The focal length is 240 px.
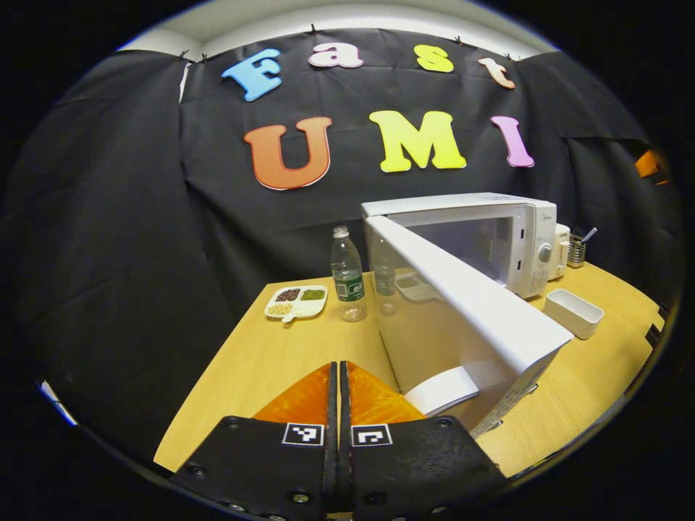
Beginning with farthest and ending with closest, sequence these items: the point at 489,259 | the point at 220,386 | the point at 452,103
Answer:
the point at 452,103
the point at 489,259
the point at 220,386

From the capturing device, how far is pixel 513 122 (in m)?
0.635

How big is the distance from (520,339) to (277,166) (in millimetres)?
791

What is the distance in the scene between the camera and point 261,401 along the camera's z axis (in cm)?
26.8

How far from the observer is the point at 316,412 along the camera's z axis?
8.0 centimetres

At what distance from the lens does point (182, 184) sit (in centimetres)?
60.2

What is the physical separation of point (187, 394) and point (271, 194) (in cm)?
85.2

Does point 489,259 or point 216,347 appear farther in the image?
point 216,347

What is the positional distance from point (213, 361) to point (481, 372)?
45.6 cm

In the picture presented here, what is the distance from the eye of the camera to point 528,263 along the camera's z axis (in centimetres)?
37.0

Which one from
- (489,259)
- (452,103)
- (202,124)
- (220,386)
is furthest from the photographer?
(452,103)

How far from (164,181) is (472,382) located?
2.868 feet

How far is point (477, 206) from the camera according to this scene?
1.123 ft

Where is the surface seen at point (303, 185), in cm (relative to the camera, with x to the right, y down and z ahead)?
(-14.3, -27.9, 71.3)

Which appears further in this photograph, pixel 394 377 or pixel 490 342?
pixel 394 377

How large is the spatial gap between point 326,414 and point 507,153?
3.527ft

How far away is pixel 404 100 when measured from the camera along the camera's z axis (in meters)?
0.665

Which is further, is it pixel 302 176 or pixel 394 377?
pixel 302 176

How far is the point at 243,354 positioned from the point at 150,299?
0.411 m

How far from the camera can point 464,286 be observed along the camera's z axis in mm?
123

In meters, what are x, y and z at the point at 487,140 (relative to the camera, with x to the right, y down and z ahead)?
(0.565, -0.554, 0.690)

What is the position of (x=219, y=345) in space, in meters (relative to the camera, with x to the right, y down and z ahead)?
(-0.471, 0.353, 0.705)

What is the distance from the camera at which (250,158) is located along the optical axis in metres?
0.665
